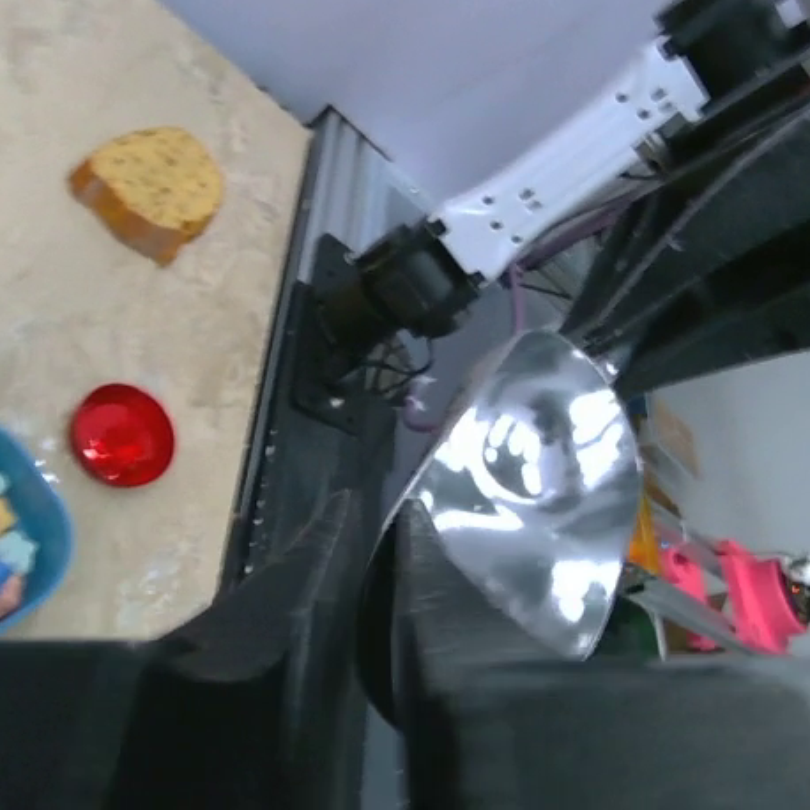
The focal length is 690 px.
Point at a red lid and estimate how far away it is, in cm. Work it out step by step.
Position in the image: (122, 437)
Endpoints: (85, 398), (160, 473)
Apparent size = sqrt((160 - 85)^2 + (473 - 398)^2) = 106 px
Actual size ≈ 6.3 cm
Distance = focal length * actual size / apparent size = 690 * 6.3 / 106 = 41.0 cm
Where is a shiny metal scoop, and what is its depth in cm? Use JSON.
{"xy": [506, 517], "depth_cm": 16.9}
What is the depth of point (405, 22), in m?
0.681
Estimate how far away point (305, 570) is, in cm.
9.6
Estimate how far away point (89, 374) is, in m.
0.425
